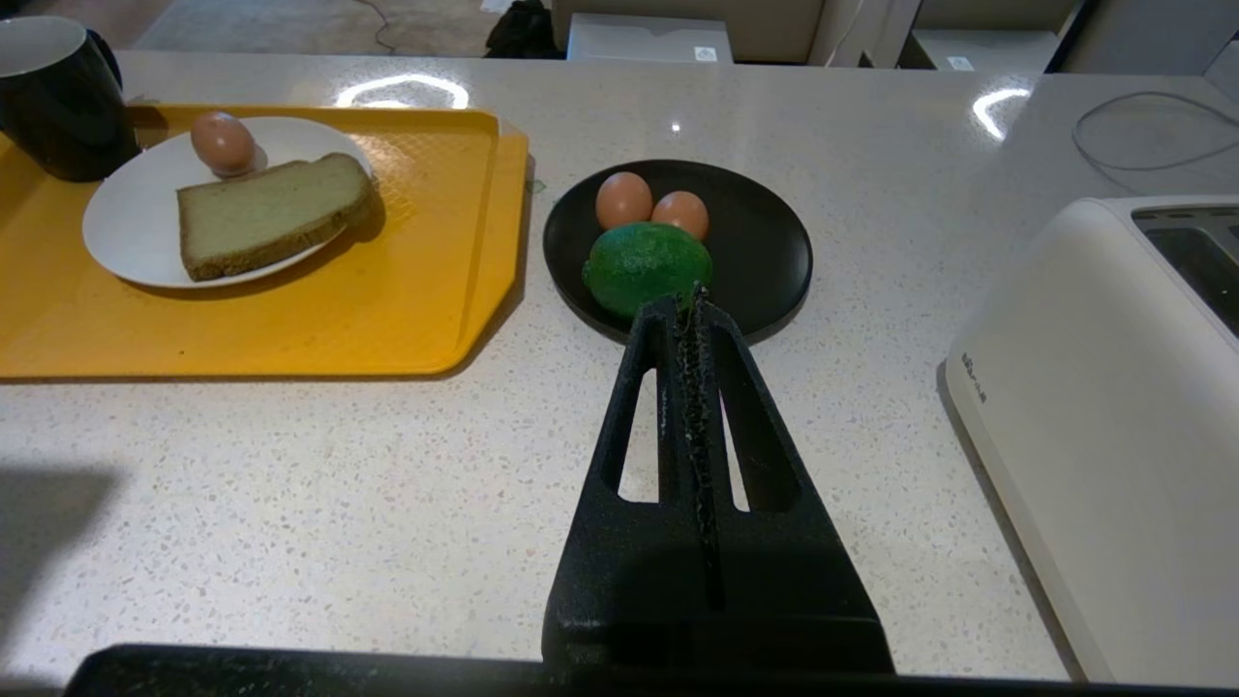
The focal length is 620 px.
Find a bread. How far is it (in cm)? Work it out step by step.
Position in the image: (259, 216)
Edge pixels: (180, 238), (374, 191)
Apparent span = √((374 − 180)² + (238 − 191)²) = 200 px
Real span ≈ 13.5 cm
Depth = focal length × real span ÷ apparent span = 620 × 13.5 ÷ 200 = 41.9 cm
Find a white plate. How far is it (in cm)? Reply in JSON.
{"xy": [131, 221], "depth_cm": 45.6}
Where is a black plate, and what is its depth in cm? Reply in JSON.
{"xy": [759, 248], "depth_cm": 48.1}
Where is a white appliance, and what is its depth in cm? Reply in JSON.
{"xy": [1095, 351], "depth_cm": 28.8}
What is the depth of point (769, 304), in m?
0.44
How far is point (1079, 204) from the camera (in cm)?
29.9
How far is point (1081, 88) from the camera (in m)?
0.68
